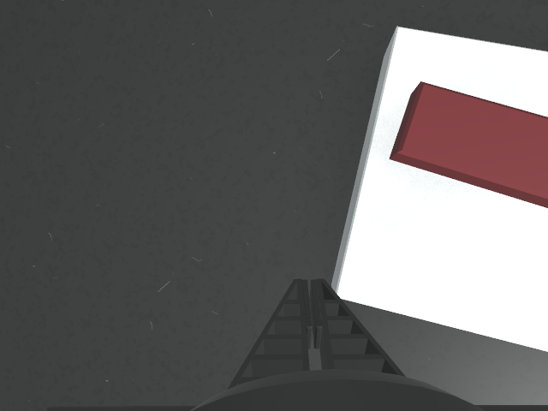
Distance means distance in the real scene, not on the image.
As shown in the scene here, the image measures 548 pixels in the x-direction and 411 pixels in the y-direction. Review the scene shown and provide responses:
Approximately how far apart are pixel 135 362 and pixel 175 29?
0.652 ft

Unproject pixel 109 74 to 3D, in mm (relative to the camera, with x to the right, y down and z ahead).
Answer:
(-101, -80, 223)

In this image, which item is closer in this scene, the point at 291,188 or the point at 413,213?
the point at 413,213

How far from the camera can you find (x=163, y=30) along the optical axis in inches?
8.67

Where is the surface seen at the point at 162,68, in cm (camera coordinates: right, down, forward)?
(-6.7, -8.2, 21.9)

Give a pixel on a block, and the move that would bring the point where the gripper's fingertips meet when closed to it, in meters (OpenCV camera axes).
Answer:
(475, 142), offset (0.070, -0.054, 0.024)

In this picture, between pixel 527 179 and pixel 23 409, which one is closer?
pixel 527 179

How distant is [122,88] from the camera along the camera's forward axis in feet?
0.726

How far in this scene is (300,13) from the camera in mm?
211

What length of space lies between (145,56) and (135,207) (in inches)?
3.59

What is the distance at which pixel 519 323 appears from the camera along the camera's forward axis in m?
0.161

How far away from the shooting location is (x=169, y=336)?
0.695ft

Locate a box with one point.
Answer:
[442, 220]

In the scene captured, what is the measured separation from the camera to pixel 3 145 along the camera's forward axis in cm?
22.8

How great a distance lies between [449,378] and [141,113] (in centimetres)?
22.9

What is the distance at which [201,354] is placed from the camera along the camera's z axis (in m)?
0.209

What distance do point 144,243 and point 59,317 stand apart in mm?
69

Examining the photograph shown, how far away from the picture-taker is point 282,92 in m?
0.211

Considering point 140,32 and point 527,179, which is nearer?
point 527,179
